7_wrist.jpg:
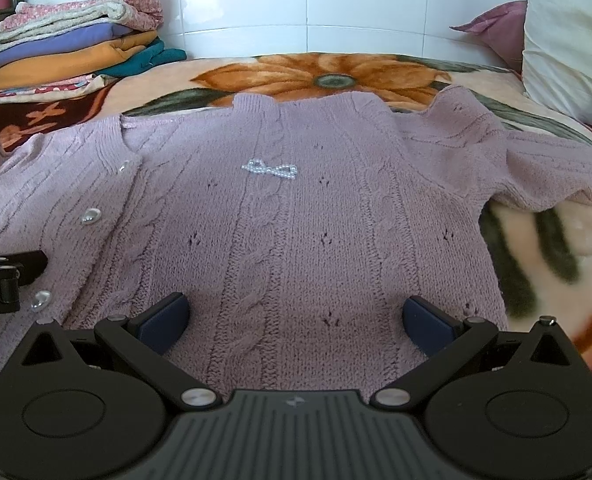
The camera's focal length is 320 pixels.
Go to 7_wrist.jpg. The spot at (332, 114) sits 28.4 centimetres from the camera.
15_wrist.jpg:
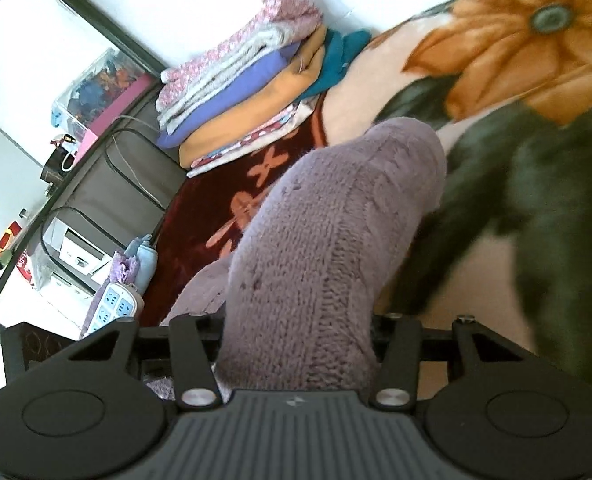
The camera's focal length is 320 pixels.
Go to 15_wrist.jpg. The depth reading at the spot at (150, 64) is 84.5 centimetres.
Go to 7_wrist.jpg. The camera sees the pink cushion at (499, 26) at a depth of 56.0 centimetres.
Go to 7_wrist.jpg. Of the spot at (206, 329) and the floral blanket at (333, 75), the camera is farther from the floral blanket at (333, 75).
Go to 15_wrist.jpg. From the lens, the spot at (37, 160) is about 164.5 centimetres away.
